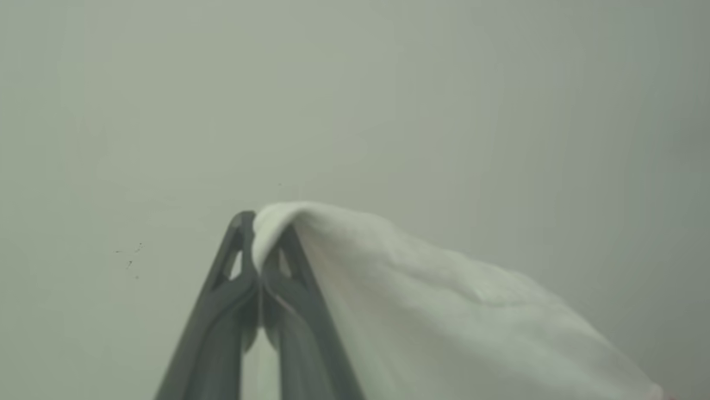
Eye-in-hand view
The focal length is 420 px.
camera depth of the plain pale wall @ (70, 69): 34.8 cm
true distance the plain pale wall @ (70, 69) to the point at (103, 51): 3.5 cm
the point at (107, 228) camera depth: 37.5 cm
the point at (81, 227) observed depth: 36.3 cm
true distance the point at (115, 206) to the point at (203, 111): 12.7 cm
